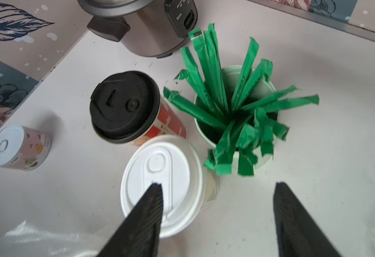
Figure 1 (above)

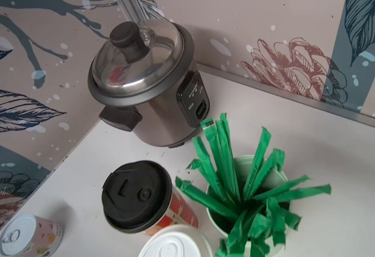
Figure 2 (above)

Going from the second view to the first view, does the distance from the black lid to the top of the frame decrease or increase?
Decrease

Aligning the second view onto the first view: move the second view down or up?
Up

